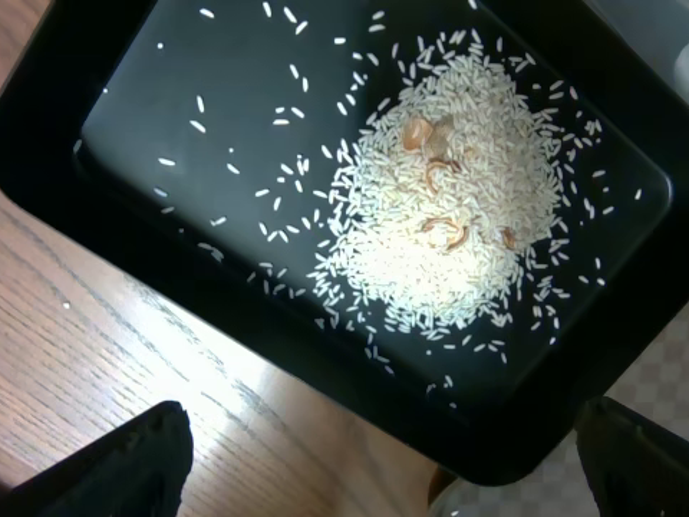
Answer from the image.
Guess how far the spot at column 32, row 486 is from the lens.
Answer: Around 0.066 m
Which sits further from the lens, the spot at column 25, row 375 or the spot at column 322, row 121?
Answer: The spot at column 25, row 375
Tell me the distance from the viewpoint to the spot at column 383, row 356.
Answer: Around 0.246 m
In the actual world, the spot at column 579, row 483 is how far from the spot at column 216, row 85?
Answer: Around 0.296 m
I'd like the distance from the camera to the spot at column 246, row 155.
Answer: Around 0.218 m
